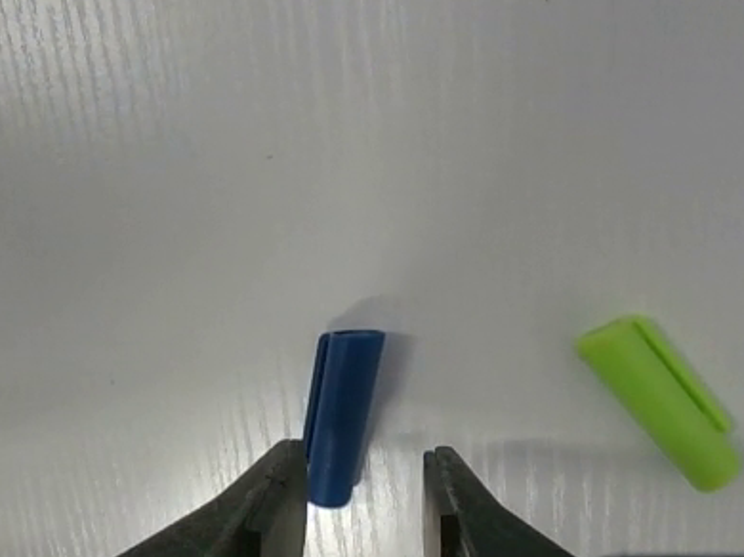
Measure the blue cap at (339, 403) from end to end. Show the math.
Actual size ≈ 4.1 cm
Opposite edges: (321, 506), (352, 331)
Size in pixels = √((352 - 321)² + (506 - 331)²) = 178 px
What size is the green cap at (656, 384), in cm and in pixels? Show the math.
Actual size ≈ 4.2 cm
Opposite edges: (606, 325), (734, 476)
Size in pixels = √((734 - 606)² + (476 - 325)²) = 198 px
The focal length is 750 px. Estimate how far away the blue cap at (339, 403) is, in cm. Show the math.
Depth = focal length · actual size / size in pixels = 750 · 4.1 / 178 = 17.3 cm
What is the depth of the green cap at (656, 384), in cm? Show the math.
Depth = focal length · actual size / size in pixels = 750 · 4.2 / 198 = 15.9 cm
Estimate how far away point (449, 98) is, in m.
0.150
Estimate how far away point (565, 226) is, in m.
0.152
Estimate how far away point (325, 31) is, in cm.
15.0
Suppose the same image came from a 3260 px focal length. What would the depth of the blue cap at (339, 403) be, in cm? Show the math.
Depth = focal length · actual size / size in pixels = 3260 · 4.1 / 178 = 75.1 cm
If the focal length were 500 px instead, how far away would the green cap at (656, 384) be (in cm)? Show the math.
Depth = focal length · actual size / size in pixels = 500 · 4.2 / 198 = 10.6 cm
